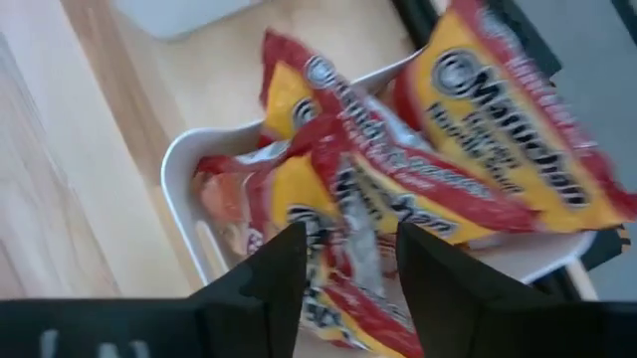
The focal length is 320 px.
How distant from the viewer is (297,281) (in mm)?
84

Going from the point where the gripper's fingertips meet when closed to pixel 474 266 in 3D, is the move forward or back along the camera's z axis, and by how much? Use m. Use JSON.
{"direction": "back", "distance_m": 0.037}

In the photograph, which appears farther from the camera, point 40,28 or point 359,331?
point 40,28

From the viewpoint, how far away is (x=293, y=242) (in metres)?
0.087

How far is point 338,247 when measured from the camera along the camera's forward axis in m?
0.137

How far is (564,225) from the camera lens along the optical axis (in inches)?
6.16

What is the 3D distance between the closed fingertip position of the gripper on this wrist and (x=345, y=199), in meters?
0.027

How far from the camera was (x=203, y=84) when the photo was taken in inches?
9.06

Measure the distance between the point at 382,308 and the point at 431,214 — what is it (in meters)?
0.046

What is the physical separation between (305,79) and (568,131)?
0.116 m

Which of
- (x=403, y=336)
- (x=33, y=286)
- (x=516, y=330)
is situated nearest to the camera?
(x=516, y=330)

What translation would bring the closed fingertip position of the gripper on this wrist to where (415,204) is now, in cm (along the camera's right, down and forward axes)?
(3.0, -0.8, 2.9)

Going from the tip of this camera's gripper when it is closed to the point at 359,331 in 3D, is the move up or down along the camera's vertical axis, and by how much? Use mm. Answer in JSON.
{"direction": "down", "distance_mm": 46}

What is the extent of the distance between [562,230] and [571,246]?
1.0 centimetres

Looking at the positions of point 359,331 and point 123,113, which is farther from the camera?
point 123,113

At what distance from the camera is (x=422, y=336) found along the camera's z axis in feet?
0.273

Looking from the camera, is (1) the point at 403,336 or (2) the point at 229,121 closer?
(1) the point at 403,336

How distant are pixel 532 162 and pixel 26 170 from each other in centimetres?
30.5

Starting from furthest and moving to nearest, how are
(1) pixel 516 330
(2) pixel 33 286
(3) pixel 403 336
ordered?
(2) pixel 33 286 → (3) pixel 403 336 → (1) pixel 516 330

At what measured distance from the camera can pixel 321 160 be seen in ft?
0.431

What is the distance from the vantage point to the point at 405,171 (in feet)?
0.453

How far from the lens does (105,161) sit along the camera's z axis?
0.220 meters

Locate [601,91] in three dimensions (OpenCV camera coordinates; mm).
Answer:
(931, -296, 1057)

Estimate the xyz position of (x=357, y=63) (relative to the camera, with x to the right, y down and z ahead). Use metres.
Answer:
(0.027, -0.088, 0.240)

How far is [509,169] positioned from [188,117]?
0.203 metres

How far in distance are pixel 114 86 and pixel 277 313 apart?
23.1 cm

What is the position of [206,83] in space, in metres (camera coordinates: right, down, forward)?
(-0.083, -0.070, 0.230)
